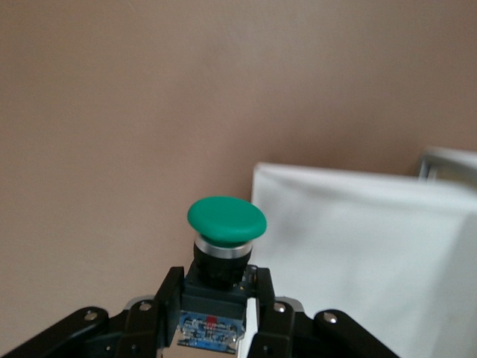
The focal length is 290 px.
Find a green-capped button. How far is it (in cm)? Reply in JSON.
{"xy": [227, 221], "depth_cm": 13.3}
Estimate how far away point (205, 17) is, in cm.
28.0
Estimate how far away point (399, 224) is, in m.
0.250
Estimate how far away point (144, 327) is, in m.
0.104
